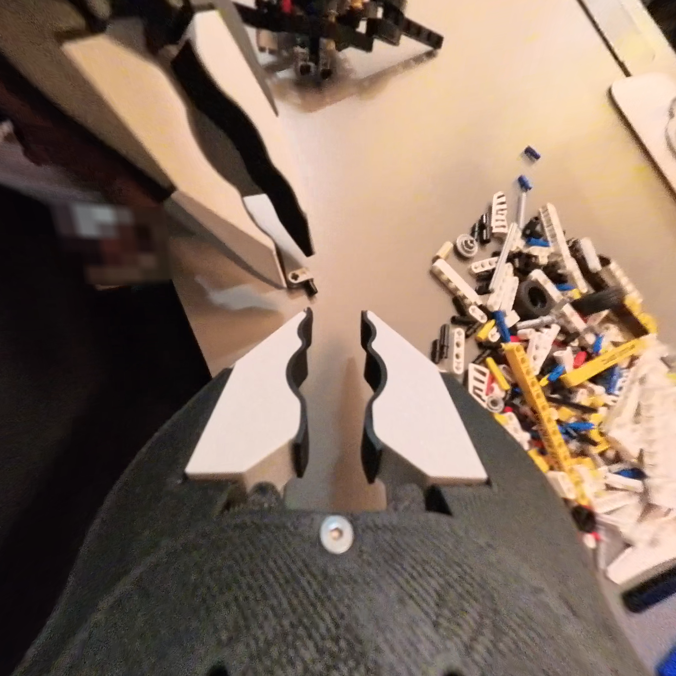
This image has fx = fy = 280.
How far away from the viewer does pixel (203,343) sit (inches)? 5.9 inches.
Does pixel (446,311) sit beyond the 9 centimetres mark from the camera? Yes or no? Yes.
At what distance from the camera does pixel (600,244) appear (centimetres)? Looks like 26.5 centimetres.
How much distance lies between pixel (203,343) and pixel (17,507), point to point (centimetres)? My estimate is 9.2 centimetres.
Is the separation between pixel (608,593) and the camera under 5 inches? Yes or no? No.
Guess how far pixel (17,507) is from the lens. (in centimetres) The camera is 11.1 centimetres from pixel (17,507).
